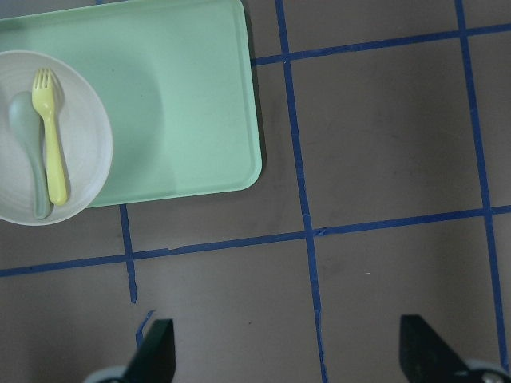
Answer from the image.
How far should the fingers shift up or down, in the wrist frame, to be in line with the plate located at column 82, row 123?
up 11.6cm
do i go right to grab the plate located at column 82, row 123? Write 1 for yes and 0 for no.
0
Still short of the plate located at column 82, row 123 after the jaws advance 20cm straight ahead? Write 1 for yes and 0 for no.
1
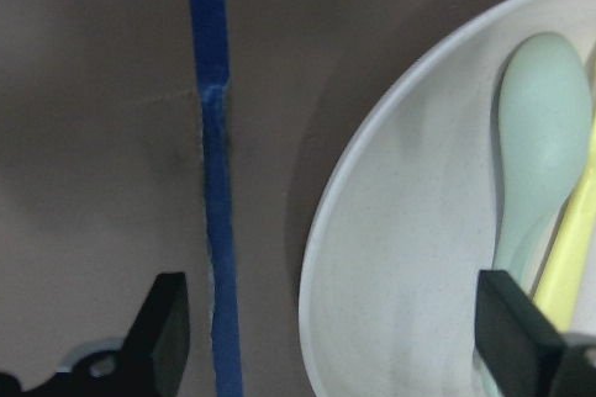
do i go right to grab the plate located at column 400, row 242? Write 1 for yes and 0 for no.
1
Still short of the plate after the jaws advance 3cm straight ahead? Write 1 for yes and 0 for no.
1
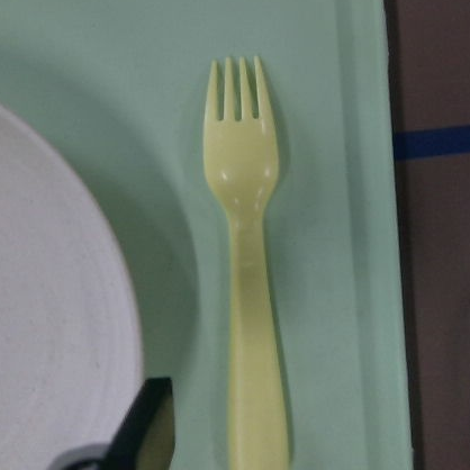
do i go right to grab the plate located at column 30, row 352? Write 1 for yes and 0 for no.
0
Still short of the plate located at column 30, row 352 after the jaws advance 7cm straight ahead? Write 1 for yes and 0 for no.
0
